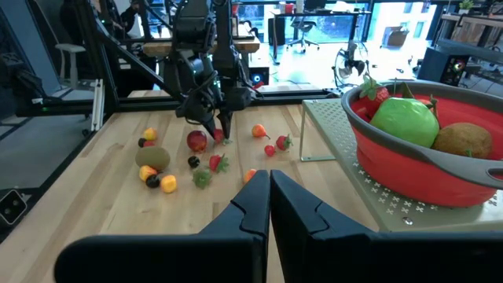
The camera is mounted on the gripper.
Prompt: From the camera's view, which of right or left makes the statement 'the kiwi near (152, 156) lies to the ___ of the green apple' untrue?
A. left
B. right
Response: B

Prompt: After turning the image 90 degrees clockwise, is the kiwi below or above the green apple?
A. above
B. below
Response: A

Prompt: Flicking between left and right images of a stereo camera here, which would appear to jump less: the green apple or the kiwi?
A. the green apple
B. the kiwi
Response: B

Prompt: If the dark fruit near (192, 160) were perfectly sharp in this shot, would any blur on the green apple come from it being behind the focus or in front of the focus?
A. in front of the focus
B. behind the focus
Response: A

